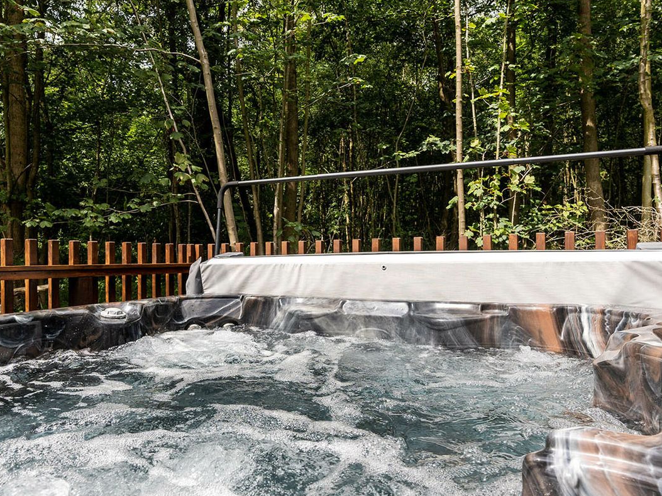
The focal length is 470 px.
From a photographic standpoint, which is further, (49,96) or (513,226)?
(49,96)

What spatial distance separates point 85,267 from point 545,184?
306 inches

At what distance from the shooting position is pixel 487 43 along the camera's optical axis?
668cm

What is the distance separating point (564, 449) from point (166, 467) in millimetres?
774

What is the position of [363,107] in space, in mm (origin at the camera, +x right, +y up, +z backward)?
(515, 2325, -7931)

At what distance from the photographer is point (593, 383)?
143cm

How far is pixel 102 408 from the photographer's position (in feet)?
4.15

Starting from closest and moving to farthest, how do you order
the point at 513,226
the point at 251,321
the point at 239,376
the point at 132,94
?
the point at 239,376 → the point at 251,321 → the point at 513,226 → the point at 132,94

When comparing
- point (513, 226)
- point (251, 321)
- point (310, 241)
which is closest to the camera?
point (251, 321)

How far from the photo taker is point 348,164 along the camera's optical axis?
29.6 feet

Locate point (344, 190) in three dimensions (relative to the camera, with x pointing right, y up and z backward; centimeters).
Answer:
(23, 110, -913)

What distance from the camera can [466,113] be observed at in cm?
741

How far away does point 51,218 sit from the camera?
519 cm

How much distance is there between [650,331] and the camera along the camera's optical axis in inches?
50.8

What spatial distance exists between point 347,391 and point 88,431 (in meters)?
0.77

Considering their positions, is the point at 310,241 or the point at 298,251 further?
the point at 310,241

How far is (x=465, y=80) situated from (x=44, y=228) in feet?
21.1

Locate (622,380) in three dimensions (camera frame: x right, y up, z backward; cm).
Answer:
(70, -32, -116)

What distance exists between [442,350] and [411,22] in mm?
7345

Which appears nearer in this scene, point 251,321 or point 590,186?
point 251,321

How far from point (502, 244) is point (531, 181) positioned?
2.55ft

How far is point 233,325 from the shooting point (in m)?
2.42

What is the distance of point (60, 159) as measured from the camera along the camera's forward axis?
6.85 m
